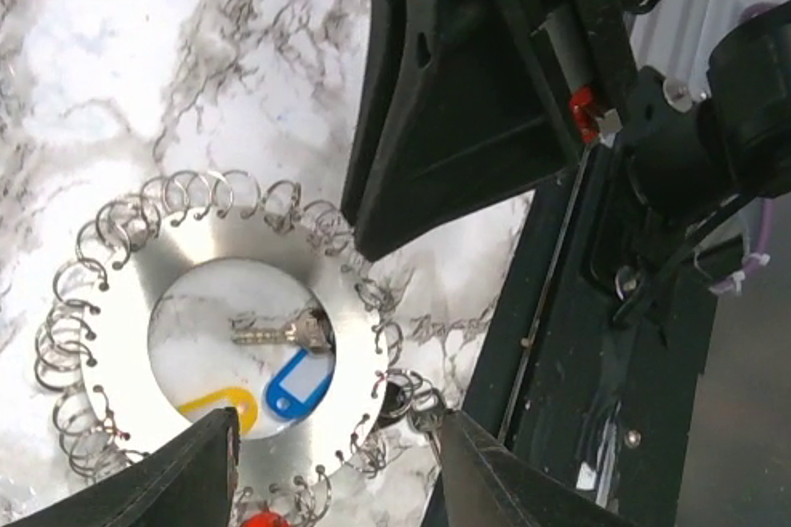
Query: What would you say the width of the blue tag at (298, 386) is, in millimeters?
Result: ~23 millimeters
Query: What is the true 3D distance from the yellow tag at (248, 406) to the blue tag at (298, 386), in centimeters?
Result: ~2.5 centimeters
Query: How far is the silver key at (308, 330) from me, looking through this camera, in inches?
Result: ~12.2 inches
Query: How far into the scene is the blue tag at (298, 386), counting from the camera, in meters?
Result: ~0.297 meters
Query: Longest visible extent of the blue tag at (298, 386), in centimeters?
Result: ~3.8 centimeters
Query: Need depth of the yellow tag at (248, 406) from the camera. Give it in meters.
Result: ~0.287 meters
